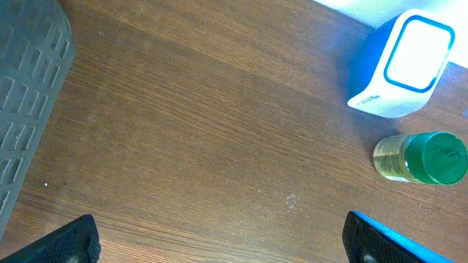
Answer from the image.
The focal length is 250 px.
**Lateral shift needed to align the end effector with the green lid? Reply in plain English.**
Laterally, the green lid lies away from the gripper tips by 10.2in right.

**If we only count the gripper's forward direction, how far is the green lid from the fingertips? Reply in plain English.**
The along-axis distance from the fingertips to the green lid works out to 7.4in.

